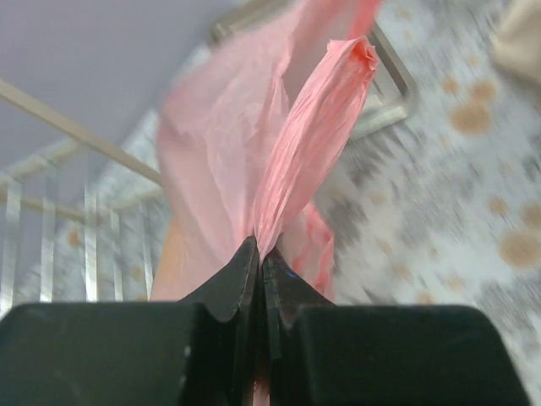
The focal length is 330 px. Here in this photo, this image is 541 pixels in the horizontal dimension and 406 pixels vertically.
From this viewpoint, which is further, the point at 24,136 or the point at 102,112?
the point at 102,112

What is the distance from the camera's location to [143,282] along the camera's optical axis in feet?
1.71

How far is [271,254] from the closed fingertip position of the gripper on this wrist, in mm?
29

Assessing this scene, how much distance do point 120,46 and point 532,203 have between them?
62.1 cm

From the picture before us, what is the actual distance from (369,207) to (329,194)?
57mm

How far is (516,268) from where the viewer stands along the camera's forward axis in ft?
1.18

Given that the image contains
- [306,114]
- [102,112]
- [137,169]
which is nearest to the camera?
[306,114]

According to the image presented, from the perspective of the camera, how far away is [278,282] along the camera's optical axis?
0.09 meters

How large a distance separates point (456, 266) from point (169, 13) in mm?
587

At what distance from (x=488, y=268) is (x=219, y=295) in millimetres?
390

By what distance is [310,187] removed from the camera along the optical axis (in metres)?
0.15

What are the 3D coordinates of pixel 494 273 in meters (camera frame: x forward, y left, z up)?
(0.364, -0.256, -0.075)

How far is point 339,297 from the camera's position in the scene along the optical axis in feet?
1.35

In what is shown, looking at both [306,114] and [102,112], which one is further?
[102,112]

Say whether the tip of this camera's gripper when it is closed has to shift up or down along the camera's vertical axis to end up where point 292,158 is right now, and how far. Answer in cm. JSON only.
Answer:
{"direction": "up", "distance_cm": 3.7}

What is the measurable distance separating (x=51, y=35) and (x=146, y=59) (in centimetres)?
15.2

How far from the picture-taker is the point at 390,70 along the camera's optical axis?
0.47 m

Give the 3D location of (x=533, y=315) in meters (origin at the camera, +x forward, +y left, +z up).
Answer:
(0.342, -0.282, -0.115)

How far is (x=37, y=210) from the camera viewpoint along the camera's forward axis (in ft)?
1.57

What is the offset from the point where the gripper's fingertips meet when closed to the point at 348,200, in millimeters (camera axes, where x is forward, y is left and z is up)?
(296, -115, 25)

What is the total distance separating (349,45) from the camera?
0.14 meters

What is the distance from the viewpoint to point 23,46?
0.45 metres

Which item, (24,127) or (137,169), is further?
(24,127)

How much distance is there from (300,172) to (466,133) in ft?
1.24

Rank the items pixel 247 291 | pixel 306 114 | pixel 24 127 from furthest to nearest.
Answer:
pixel 24 127 > pixel 306 114 > pixel 247 291

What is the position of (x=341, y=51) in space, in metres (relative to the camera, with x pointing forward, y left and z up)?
(0.140, -0.033, 0.066)

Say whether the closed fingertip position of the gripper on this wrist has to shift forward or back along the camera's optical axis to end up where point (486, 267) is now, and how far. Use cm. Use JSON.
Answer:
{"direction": "forward", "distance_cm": 21.9}
